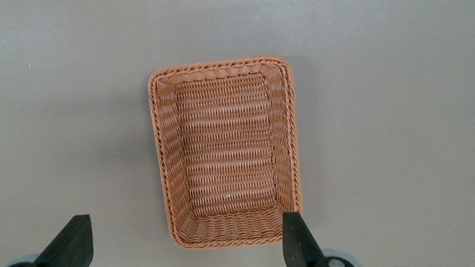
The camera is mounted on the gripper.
the reddish-brown wicker basket at (225,124) breadth = 24 centimetres
range to the reddish-brown wicker basket at (225,124) = 61 centimetres
